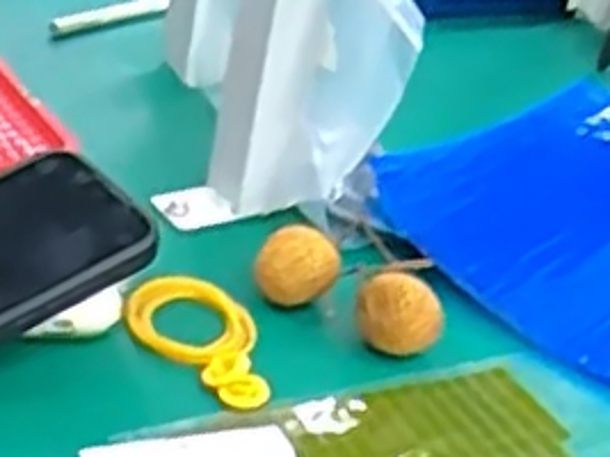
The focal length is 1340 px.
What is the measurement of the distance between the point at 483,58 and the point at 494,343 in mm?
323

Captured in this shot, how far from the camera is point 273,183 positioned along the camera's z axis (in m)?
0.655

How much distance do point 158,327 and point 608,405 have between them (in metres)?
0.196

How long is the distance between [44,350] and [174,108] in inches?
10.16

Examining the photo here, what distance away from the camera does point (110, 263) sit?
52.7cm

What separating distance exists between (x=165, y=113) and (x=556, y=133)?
0.219 meters

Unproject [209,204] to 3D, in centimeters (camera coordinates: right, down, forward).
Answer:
(-4.7, -1.2, 65.1)

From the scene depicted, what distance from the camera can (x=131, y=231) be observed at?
1.784 ft

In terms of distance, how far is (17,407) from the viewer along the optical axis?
508 mm

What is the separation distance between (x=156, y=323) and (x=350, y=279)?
3.65 inches

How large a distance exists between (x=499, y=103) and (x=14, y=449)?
48.0cm

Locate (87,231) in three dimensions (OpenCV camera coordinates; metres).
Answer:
(-0.088, 0.001, 0.538)

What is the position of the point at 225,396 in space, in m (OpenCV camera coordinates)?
(-0.032, 0.067, 0.536)

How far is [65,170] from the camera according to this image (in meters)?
0.568

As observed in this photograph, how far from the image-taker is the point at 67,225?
539mm

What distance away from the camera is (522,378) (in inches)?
23.75

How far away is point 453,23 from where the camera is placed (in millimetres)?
907

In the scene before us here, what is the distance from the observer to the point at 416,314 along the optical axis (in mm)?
573
